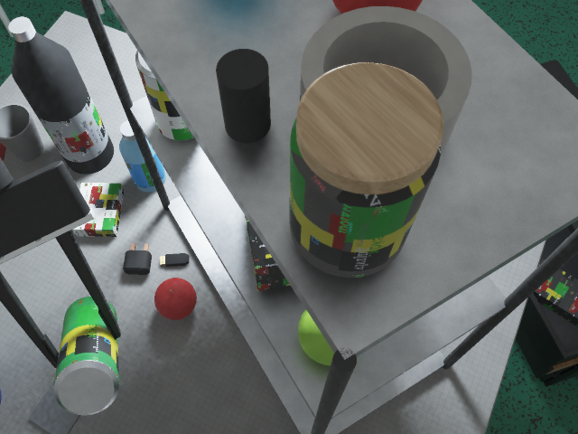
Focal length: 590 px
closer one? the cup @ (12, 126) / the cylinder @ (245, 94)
cylinder
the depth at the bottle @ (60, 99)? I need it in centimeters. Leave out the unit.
84
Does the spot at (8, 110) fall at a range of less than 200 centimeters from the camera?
yes
